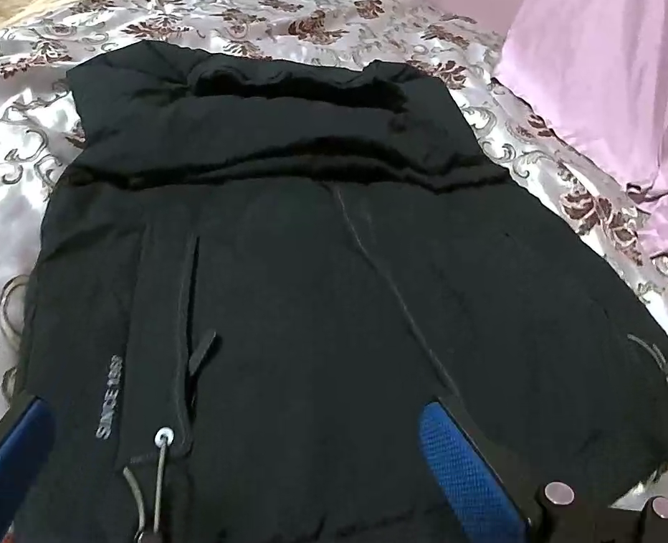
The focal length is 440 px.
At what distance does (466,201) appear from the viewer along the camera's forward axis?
446 millimetres

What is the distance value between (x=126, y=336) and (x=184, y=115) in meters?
0.246

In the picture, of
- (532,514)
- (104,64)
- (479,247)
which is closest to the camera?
(532,514)

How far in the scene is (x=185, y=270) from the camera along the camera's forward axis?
0.877 ft

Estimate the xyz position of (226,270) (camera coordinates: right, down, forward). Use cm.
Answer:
(-6.8, -0.1, 27.6)

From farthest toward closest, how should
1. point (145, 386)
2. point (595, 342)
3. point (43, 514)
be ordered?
point (595, 342)
point (145, 386)
point (43, 514)

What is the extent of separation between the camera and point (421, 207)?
1.347 feet

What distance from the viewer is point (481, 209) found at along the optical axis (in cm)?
43.6

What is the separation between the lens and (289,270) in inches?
11.38

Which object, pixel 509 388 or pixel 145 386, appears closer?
pixel 145 386

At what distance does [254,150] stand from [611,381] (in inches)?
13.86

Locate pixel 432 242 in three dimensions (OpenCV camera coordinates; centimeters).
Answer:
(8.4, -2.4, 36.9)

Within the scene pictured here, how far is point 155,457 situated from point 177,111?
1.061ft

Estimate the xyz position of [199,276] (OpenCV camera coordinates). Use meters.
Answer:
(-0.083, 0.003, 0.265)

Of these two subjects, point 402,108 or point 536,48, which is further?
point 536,48

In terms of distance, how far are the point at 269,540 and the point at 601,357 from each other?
10.73 inches

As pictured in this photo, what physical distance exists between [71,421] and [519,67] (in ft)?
3.420

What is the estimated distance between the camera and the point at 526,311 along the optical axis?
313 millimetres

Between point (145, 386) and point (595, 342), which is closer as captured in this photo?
point (145, 386)

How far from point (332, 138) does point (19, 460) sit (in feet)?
1.247

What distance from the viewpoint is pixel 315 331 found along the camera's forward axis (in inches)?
9.76

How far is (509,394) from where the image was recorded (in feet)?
0.875

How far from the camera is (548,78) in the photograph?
2.787 feet
